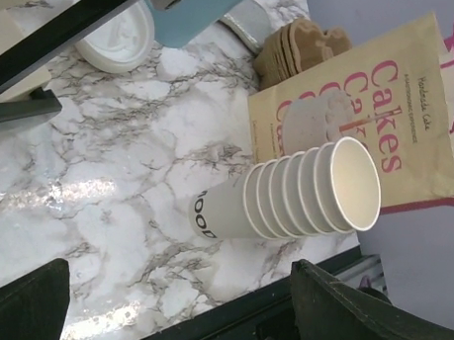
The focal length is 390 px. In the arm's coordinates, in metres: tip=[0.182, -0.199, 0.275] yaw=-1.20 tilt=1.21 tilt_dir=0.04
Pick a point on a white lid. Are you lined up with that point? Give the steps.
White lid: at (118, 46)
Spot straight below the gripper: (0, 287)
Error right in the image ≈ 0.086 m
Error up in the image ≈ 0.263 m
Image right, in the arm's axes = (cos(yaw), sin(yaw)) = (cos(-1.20), sin(-1.20)) = (0.362, -0.932)
Image up, in the arm's axes = (-sin(yaw), cos(yaw)) = (0.932, 0.362)
Move = error right * image right + error up * image up = 0.086 * (0.362, -0.932) + 0.263 * (0.932, 0.362) = (0.276, 0.015) m
New position = tip + move = (0.182, -0.199) + (0.276, 0.015) = (0.458, -0.184) m
Length of the move = sqrt(0.276^2 + 0.015^2) = 0.276 m
Lined up (within 0.02 m)? 0.276 >= 0.02, so no
